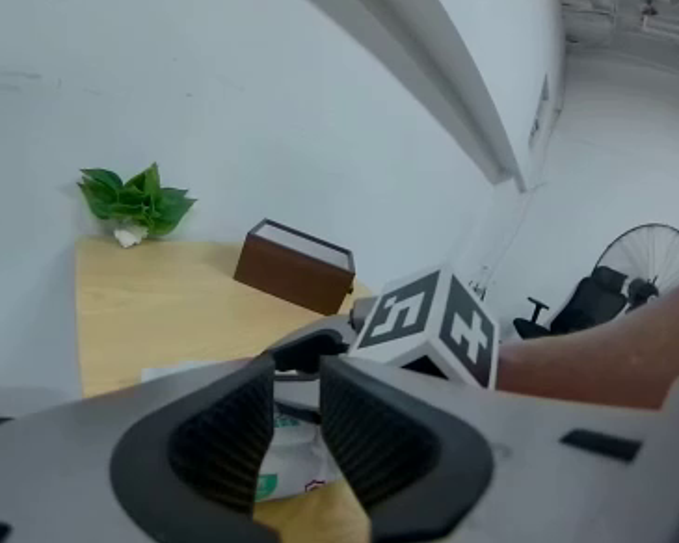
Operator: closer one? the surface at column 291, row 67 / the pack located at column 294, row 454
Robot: pack located at column 294, row 454
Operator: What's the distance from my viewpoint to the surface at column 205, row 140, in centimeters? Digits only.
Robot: 47.3
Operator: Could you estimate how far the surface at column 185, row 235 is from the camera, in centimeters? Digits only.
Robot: 54.8
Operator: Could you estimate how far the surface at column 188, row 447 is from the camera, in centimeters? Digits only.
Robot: 6.6
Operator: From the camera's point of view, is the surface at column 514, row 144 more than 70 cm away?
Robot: yes
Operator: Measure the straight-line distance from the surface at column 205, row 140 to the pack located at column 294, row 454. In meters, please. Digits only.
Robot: 0.535
